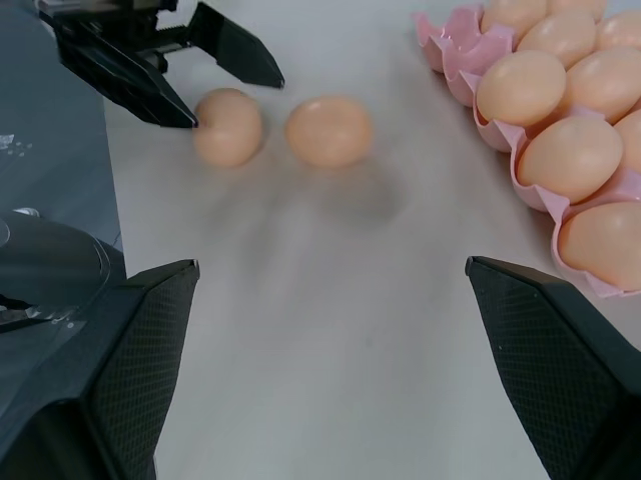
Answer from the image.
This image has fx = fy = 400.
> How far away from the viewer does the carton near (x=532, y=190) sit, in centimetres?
20.1 centimetres
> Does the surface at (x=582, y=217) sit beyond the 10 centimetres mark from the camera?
yes
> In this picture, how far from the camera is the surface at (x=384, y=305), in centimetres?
19.3 centimetres
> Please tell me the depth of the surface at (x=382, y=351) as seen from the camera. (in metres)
0.180 metres
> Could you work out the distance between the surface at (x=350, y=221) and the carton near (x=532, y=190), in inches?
3.7 inches
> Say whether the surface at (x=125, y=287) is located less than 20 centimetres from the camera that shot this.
yes
